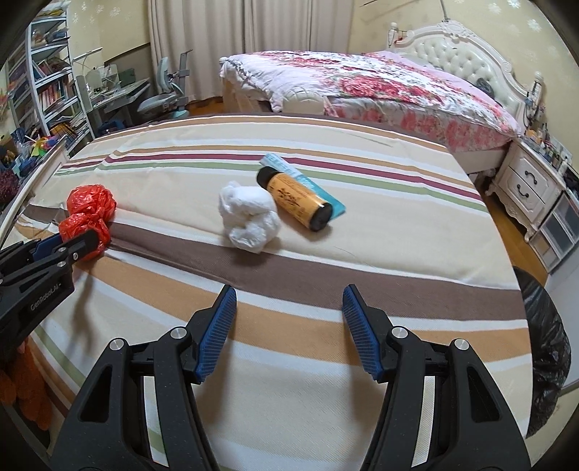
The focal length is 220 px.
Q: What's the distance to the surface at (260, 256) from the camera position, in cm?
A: The depth is 14.6 cm.
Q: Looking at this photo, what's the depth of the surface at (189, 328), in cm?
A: Roughly 7.8 cm.
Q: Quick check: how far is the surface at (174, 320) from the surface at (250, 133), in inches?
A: They're about 9.5 in apart.
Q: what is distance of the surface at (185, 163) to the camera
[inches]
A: I'd estimate 8.9 in.
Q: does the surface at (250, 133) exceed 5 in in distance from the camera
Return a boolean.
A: True
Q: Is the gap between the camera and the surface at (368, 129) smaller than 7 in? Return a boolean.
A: False
